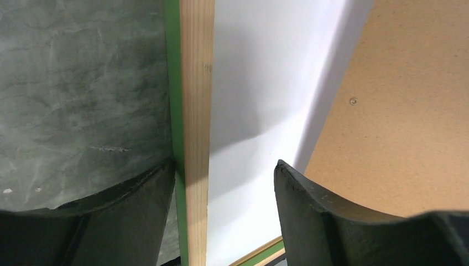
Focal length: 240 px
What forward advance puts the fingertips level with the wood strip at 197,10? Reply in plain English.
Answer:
Measured along the approach axis, the fingertips are short of the wood strip at 197,10 by 2.2 cm.
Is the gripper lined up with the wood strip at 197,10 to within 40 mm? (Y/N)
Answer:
N
